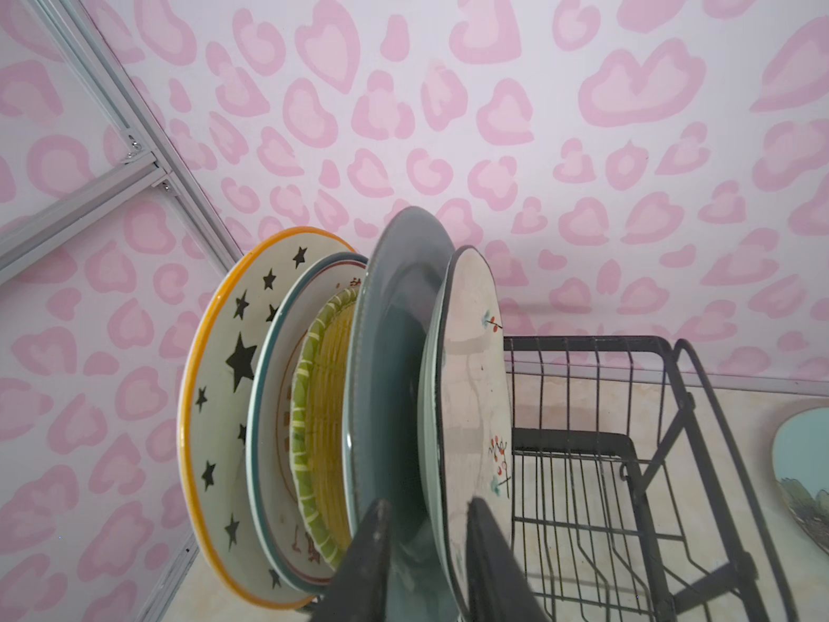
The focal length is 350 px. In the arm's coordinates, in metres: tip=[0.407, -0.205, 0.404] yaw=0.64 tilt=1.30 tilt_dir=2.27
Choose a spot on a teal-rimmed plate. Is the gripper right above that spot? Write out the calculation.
Teal-rimmed plate: pixel (274, 383)
Where the gripper would land: (447, 574)
Offset right in the picture ≈ -0.075 m
Offset up in the picture ≈ 0.068 m
Picture right, in the arm's axes = (cos(yaw), sin(yaw)) = (cos(0.64), sin(0.64)) = (0.802, 0.597)
Picture up, in the arm's axes = (-sin(yaw), cos(yaw)) = (-0.597, 0.802)
Move = offset right × picture right + offset up × picture up = -0.075 × (0.802, 0.597) + 0.068 × (-0.597, 0.802) = (-0.101, 0.010) m
Target = tip + move = (0.407, -0.205) + (-0.101, 0.010) = (0.306, -0.195) m
Distance to move = √((-0.101)² + 0.010²) = 0.101 m
Lined up (within 0.02 m)? 0.101 ≥ 0.02, so no
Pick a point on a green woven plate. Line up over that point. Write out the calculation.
Green woven plate: pixel (321, 415)
Where the gripper would land: (447, 574)
Offset right in the picture ≈ -0.063 m
Offset up in the picture ≈ 0.069 m
Picture right, in the arm's axes = (cos(yaw), sin(yaw)) = (cos(0.64), sin(0.64)) = (0.802, 0.597)
Picture up, in the arm's axes = (-sin(yaw), cos(yaw)) = (-0.597, 0.802)
Move = offset right × picture right + offset up × picture up = -0.063 × (0.802, 0.597) + 0.069 × (-0.597, 0.802) = (-0.092, 0.018) m
Target = tip + move = (0.407, -0.205) + (-0.092, 0.018) = (0.315, -0.187) m
Distance to move = √((-0.092)² + 0.018²) = 0.094 m
Lined up already (within 0.02 m)? 0.094 ≥ 0.02, so no
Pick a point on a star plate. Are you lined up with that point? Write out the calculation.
Star plate: pixel (222, 394)
Where the gripper would land: (447, 574)
Offset right in the picture ≈ -0.095 m
Offset up in the picture ≈ 0.062 m
Picture right, in the arm's axes = (cos(yaw), sin(yaw)) = (cos(0.64), sin(0.64)) = (0.802, 0.597)
Picture up, in the arm's axes = (-sin(yaw), cos(yaw)) = (-0.597, 0.802)
Move = offset right × picture right + offset up × picture up = -0.095 × (0.802, 0.597) + 0.062 × (-0.597, 0.802) = (-0.113, -0.007) m
Target = tip + move = (0.407, -0.205) + (-0.113, -0.007) = (0.294, -0.212) m
Distance to move = √((-0.113)² + (-0.007)²) = 0.113 m
Lined up (within 0.02 m)? 0.113 ≥ 0.02, so no
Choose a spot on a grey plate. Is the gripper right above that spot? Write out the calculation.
Grey plate: pixel (397, 328)
Where the gripper would land: (447, 574)
Offset right in the picture ≈ -0.013 m
Offset up in the picture ≈ 0.078 m
Picture right, in the arm's axes = (cos(yaw), sin(yaw)) = (cos(0.64), sin(0.64)) = (0.802, 0.597)
Picture up, in the arm's axes = (-sin(yaw), cos(yaw)) = (-0.597, 0.802)
Move = offset right × picture right + offset up × picture up = -0.013 × (0.802, 0.597) + 0.078 × (-0.597, 0.802) = (-0.057, 0.055) m
Target = tip + move = (0.407, -0.205) + (-0.057, 0.055) = (0.350, -0.150) m
Distance to move = √((-0.057)² + 0.055²) = 0.079 m
Lined up (within 0.02 m)? 0.079 ≥ 0.02, so no
